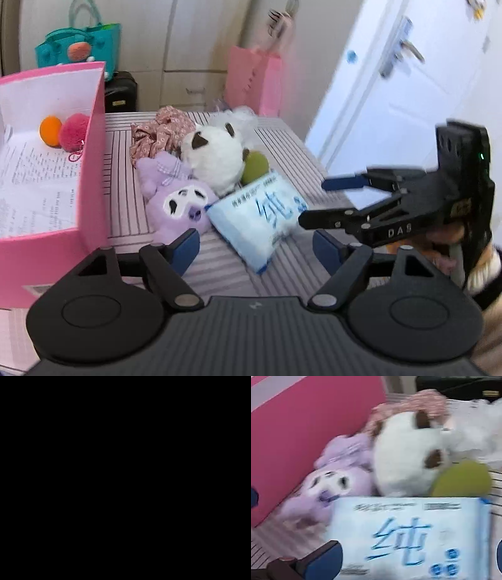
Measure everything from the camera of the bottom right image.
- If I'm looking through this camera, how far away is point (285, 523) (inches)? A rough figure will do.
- approximately 11in
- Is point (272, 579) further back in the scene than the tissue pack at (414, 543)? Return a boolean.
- false
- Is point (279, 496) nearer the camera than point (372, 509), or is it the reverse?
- point (372, 509)
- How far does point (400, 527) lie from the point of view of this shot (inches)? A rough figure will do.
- approximately 8in
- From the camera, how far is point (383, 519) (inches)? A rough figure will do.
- approximately 8in
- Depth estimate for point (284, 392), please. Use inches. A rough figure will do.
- approximately 12in
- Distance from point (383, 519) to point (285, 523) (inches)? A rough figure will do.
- approximately 5in
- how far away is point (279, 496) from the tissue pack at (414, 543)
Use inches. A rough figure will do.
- approximately 8in
